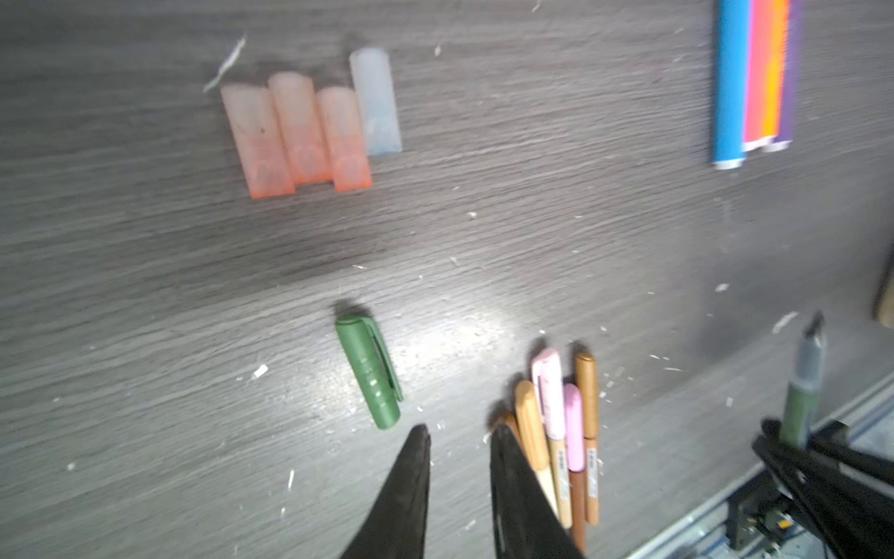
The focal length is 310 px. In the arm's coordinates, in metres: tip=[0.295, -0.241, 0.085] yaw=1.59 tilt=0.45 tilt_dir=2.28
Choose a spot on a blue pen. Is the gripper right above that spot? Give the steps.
Blue pen: at (734, 22)
Where the gripper would land: (403, 344)
Gap right in the picture ≈ 0.201 m
Gap up in the picture ≈ 0.169 m
Picture right, in the arm's axes = (cos(yaw), sin(yaw)) = (cos(1.59), sin(1.59)) = (-0.019, 1.000)
Picture up, in the arm's axes = (-sin(yaw), cos(yaw)) = (-1.000, -0.019)
Move = gap right × picture right + gap up × picture up = 0.201 × (-0.019, 1.000) + 0.169 × (-1.000, -0.019) = (-0.173, 0.198) m
Target = tip + move = (0.295, -0.241) + (-0.173, 0.198) = (0.122, -0.043) m
Distance to move = √((-0.173)² + 0.198²) = 0.263 m
Lined up (within 0.02 m)? 0.263 ≥ 0.02, so no
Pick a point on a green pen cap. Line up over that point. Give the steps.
Green pen cap: at (358, 330)
Where the gripper would land: (403, 344)
Gap right in the picture ≈ -0.023 m
Gap up in the picture ≈ 0.014 m
Picture right, in the arm's axes = (cos(yaw), sin(yaw)) = (cos(1.59), sin(1.59)) = (-0.019, 1.000)
Picture up, in the arm's axes = (-sin(yaw), cos(yaw)) = (-1.000, -0.019)
Move = gap right × picture right + gap up × picture up = -0.023 × (-0.019, 1.000) + 0.014 × (-1.000, -0.019) = (-0.014, -0.023) m
Target = tip + move = (0.295, -0.241) + (-0.014, -0.023) = (0.281, -0.264) m
Distance to move = √((-0.014)² + (-0.023)²) = 0.027 m
Already lined up (within 0.02 m)? 0.027 ≥ 0.02, so no
